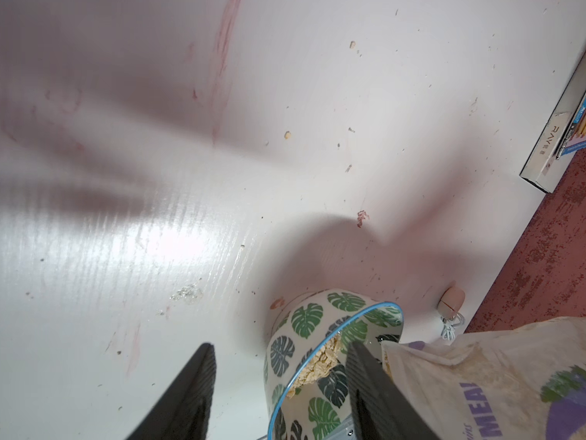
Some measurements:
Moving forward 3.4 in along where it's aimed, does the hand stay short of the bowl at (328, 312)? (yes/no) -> no
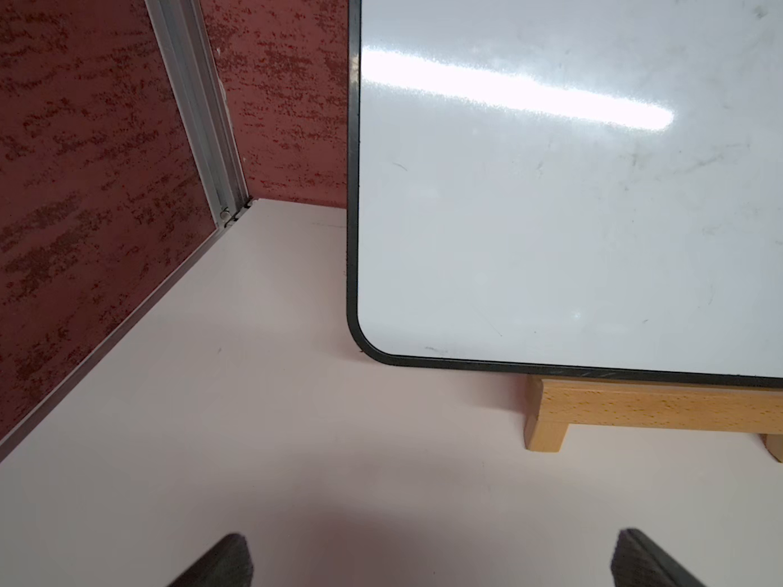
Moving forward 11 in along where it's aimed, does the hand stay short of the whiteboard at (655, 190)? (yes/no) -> no
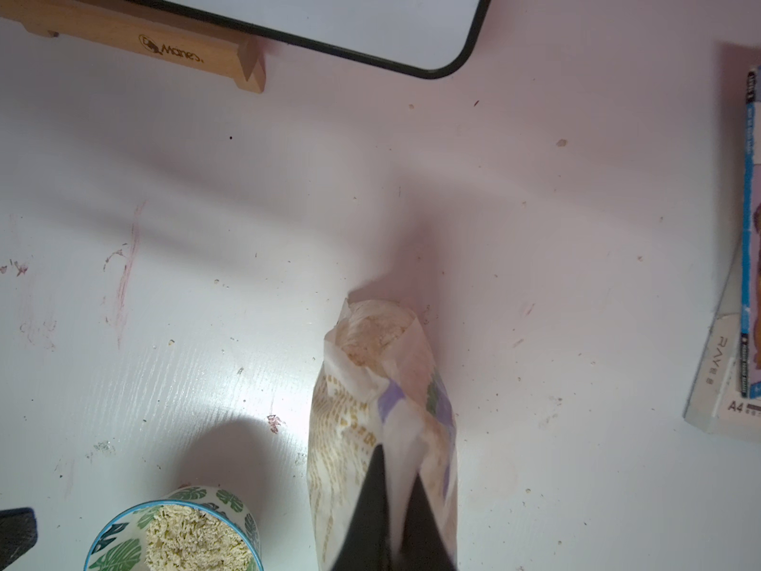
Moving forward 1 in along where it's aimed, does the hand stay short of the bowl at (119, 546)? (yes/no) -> yes
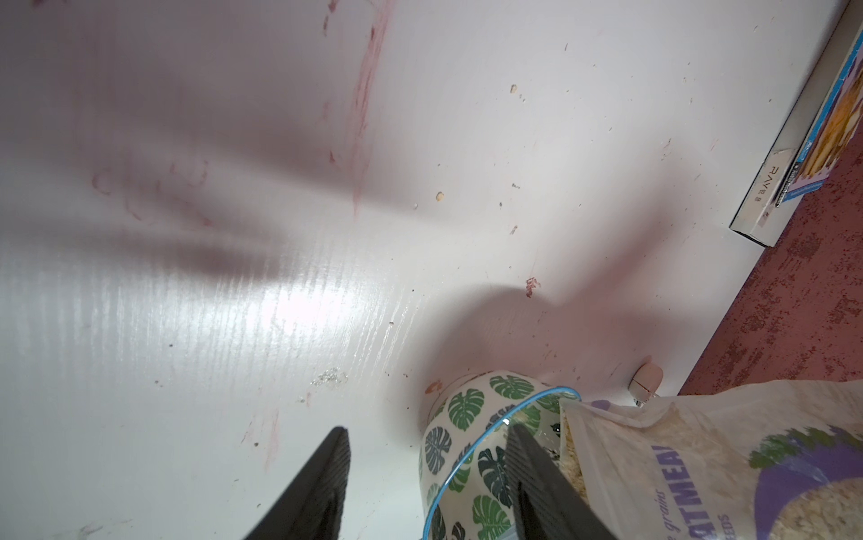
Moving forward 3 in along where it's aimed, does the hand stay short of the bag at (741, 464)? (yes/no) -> no
